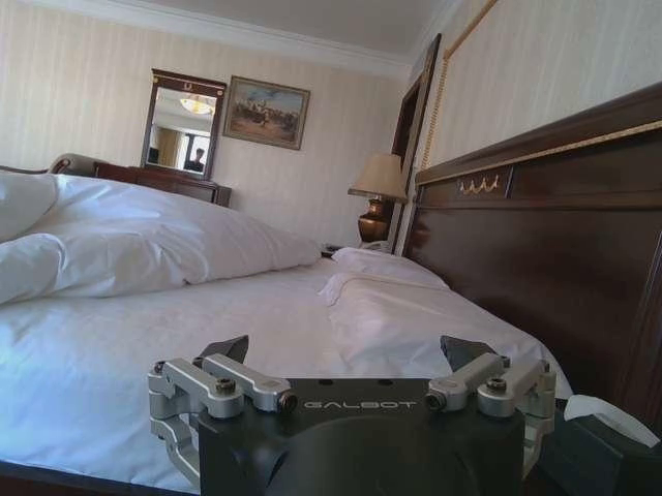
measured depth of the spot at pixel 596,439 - 412 millimeters
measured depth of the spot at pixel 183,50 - 4064 millimeters
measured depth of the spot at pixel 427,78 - 3020 millimeters
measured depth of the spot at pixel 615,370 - 722 millimeters
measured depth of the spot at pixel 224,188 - 4003 millimeters
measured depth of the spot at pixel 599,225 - 839 millimeters
